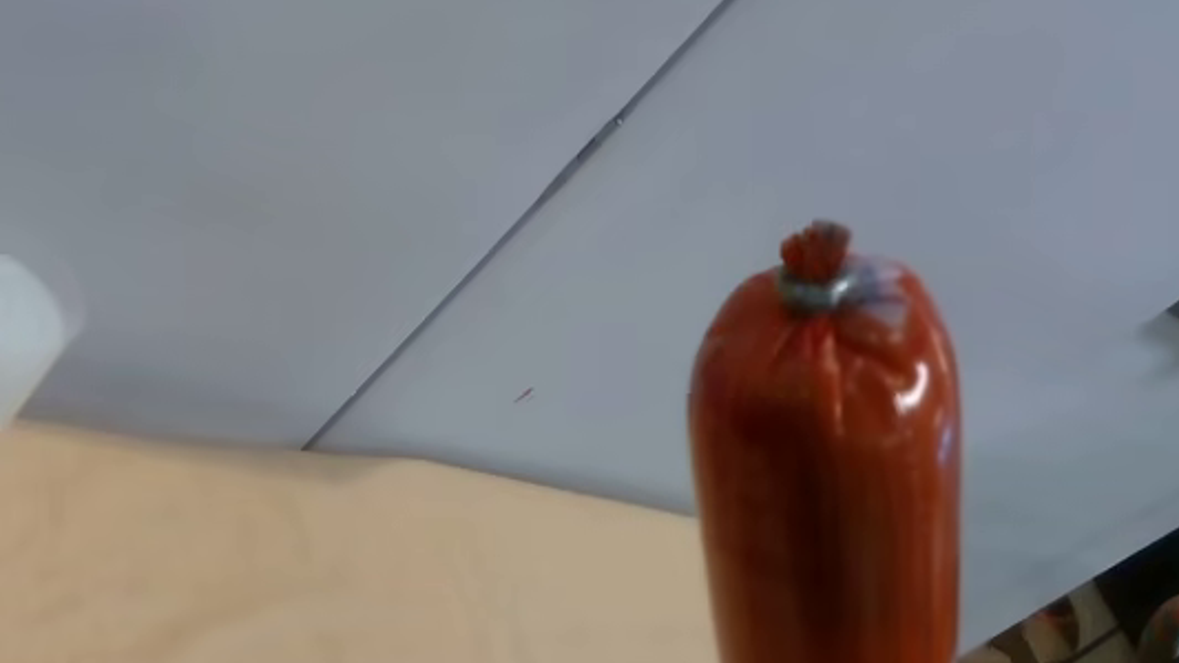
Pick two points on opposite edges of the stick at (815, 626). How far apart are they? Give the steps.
Real size ≈ 2.7 cm
Opposite edges: (715, 626), (956, 626)
Size in pixels = 956 − 715 = 241 px
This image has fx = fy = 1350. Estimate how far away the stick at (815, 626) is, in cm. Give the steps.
Depth = focal length × real size ÷ size in pixels = 1350 × 2.7 ÷ 241 = 15.1 cm
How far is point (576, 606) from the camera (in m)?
0.682
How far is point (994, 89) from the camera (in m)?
0.583
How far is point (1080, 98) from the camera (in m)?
0.609
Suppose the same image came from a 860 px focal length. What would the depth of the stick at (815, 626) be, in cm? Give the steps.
Depth = focal length × real size ÷ size in pixels = 860 × 2.7 ÷ 241 = 9.6 cm
